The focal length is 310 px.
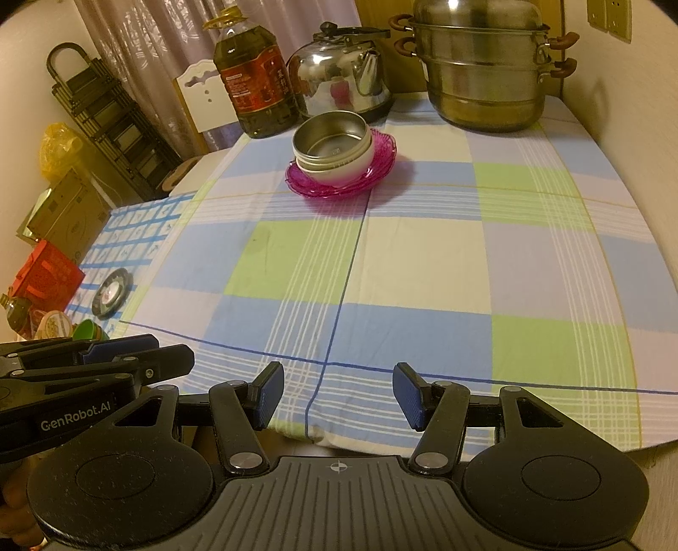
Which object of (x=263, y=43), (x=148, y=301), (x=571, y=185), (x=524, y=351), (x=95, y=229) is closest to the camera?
(x=524, y=351)

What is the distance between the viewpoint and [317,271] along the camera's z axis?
41.3cm

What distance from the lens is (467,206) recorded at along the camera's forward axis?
1.349 ft

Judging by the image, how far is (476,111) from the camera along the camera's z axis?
1.554 ft

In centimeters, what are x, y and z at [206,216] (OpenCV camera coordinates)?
(-25.2, -14.6, 56.2)

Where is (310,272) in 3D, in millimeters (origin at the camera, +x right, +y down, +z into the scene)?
(-35, -26, 414)

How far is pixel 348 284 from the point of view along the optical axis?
38.6 centimetres

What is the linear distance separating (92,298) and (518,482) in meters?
1.44

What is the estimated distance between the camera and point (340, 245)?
43.1 cm

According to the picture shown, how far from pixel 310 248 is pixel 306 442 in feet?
0.85

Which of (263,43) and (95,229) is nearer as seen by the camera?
(263,43)

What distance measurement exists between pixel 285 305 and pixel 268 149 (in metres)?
0.45

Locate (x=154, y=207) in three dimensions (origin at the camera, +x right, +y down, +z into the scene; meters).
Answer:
(-0.864, -0.404, 1.283)

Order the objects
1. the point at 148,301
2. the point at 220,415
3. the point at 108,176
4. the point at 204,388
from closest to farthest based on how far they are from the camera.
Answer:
1. the point at 220,415
2. the point at 204,388
3. the point at 148,301
4. the point at 108,176

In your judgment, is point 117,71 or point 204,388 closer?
point 204,388

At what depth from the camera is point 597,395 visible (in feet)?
0.73

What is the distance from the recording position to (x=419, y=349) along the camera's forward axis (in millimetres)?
311

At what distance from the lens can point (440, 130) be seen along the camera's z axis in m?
0.55

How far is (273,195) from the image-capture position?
1.788 feet

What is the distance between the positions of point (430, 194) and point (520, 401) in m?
0.42

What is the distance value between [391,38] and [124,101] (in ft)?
7.09

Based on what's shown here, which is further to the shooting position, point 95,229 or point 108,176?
point 108,176

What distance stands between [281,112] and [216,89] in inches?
39.02
